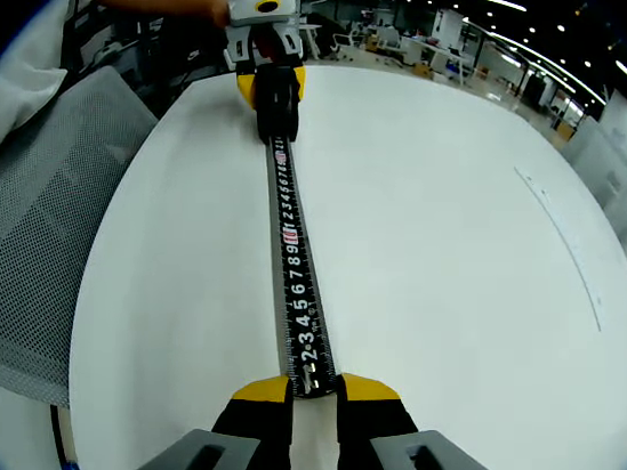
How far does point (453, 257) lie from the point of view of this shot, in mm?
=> 174 millimeters
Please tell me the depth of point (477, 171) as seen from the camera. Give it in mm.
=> 250 millimeters
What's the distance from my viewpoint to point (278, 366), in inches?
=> 4.9 inches
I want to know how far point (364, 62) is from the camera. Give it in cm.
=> 309.1 centimeters
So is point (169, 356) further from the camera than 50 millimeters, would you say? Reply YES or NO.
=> YES
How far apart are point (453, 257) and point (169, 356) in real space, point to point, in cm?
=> 22.3 centimeters
